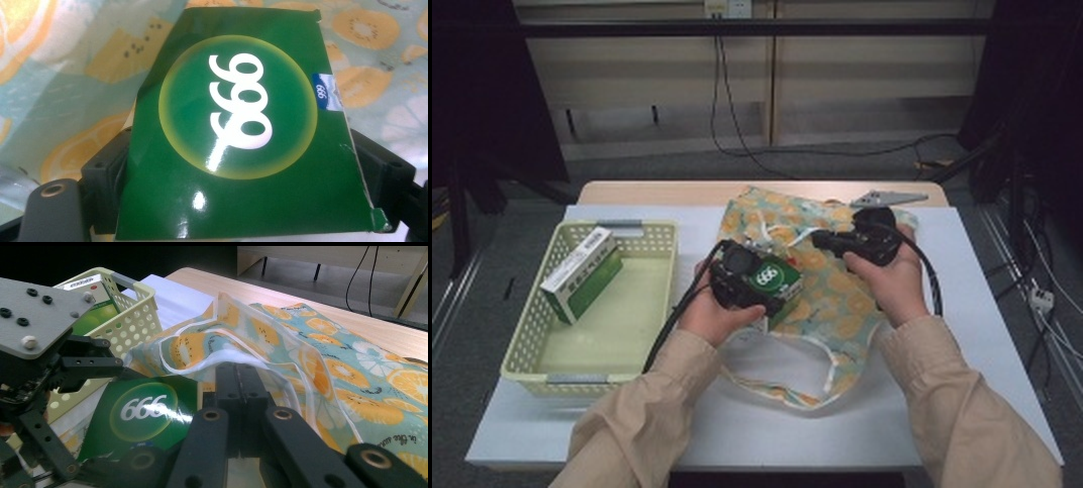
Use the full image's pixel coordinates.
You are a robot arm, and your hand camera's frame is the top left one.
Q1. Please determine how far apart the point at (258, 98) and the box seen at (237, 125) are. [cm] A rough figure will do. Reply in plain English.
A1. Straight-line distance, the point at (258, 98) to the box seen at (237, 125): 1cm.

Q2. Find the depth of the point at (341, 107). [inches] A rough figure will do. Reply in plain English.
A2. The depth of the point at (341, 107) is 3in.

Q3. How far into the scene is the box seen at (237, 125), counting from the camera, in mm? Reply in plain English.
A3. The camera sees the box seen at (237, 125) at a depth of 67mm.

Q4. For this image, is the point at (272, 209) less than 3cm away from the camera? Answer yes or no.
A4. no

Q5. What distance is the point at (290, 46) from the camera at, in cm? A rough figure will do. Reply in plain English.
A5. The range from the camera to the point at (290, 46) is 8cm.

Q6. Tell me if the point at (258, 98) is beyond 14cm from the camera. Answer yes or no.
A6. no

